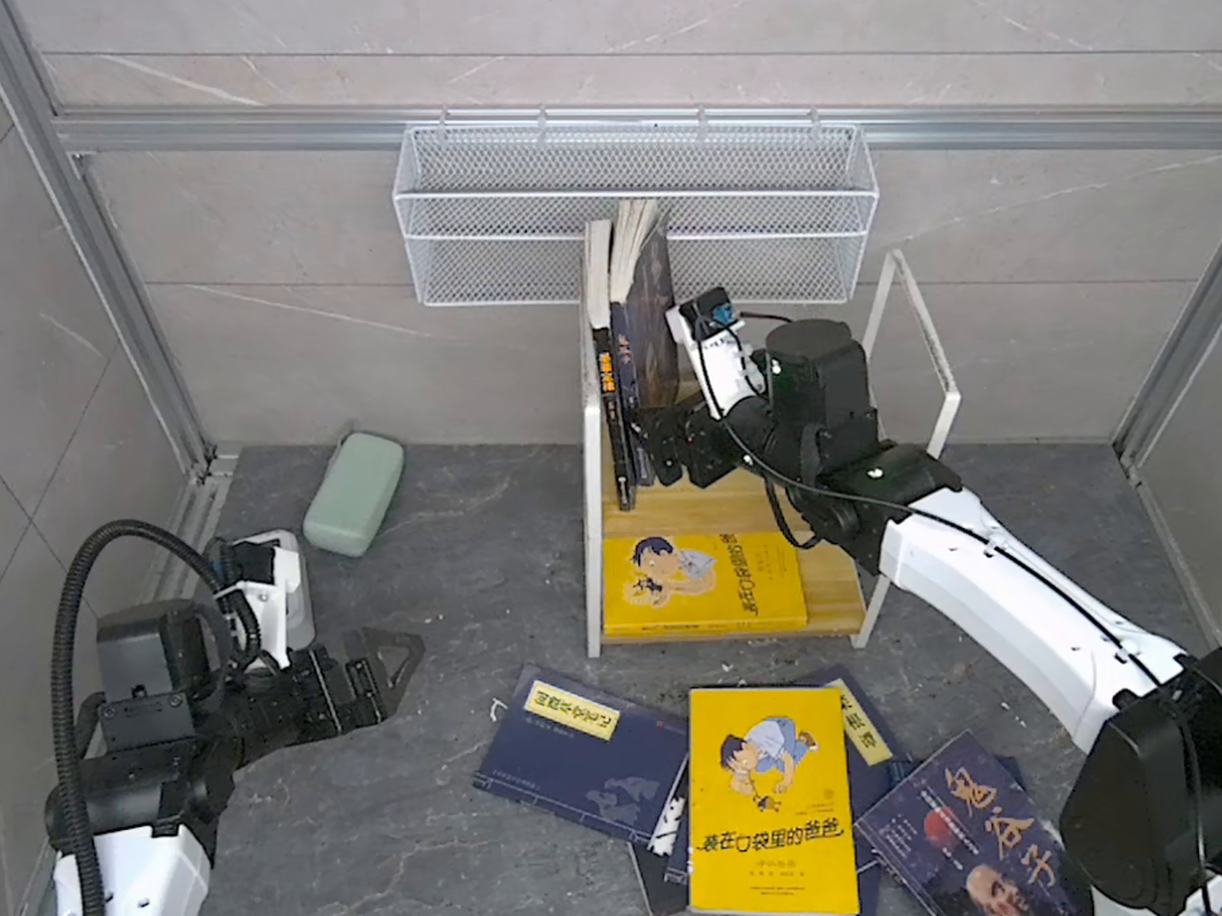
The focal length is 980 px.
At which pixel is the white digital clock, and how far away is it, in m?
(267, 583), 0.688 m
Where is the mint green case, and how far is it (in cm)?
(349, 507), 113.1 cm
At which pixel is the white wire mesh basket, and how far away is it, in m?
(485, 228), 0.904 m
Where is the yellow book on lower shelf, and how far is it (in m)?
(705, 581), 1.046 m
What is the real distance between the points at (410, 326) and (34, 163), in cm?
39.1
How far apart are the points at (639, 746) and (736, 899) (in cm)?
17.7
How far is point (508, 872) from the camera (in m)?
0.89
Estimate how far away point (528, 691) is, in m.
0.98
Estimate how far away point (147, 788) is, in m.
0.53
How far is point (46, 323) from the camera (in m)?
0.97
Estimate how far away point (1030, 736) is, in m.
0.98
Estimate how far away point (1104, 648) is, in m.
0.54
